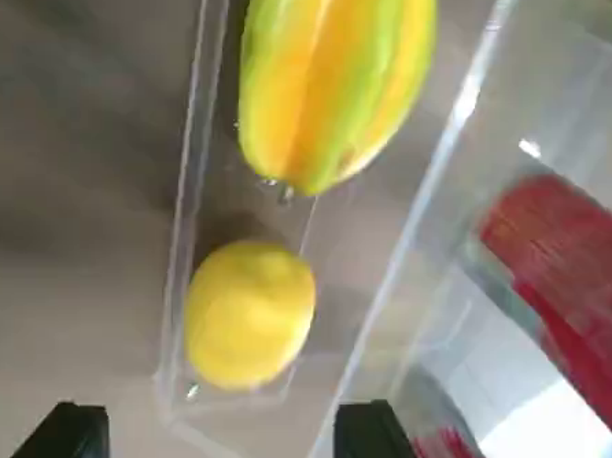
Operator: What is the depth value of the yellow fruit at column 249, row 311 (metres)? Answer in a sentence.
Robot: The yellow fruit at column 249, row 311 lies at roughly 0.247 metres from the camera.
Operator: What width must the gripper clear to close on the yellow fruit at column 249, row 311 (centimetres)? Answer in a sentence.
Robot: Edge to edge, the yellow fruit at column 249, row 311 spans 6.5 centimetres.
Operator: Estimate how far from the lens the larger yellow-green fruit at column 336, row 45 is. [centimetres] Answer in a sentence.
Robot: The depth of the larger yellow-green fruit at column 336, row 45 is 17.4 centimetres.
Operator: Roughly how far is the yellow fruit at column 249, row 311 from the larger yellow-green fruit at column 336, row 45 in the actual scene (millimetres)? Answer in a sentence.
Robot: The vector from the yellow fruit at column 249, row 311 to the larger yellow-green fruit at column 336, row 45 has a length of 125 millimetres.
